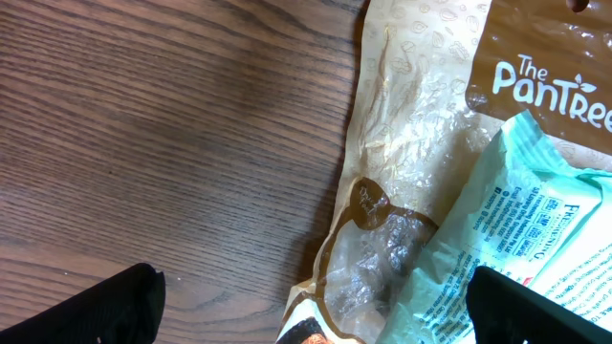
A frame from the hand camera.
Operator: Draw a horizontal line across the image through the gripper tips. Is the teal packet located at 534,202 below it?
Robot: No.
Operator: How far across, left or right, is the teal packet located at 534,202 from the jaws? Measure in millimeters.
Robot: I'd say 68 millimeters to the right.
